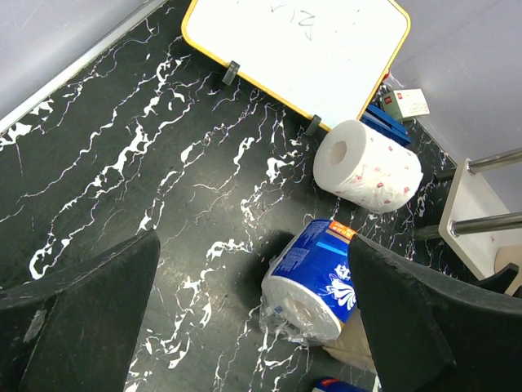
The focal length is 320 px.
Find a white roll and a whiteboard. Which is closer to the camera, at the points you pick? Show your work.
White roll: pixel (361, 167), depth ≈ 41.7 cm
Whiteboard: pixel (320, 55), depth ≈ 45.8 cm
Comparison: 41.7 < 45.8
Answer: white roll
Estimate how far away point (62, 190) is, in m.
0.322
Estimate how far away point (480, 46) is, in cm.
56.0
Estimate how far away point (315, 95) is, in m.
0.474
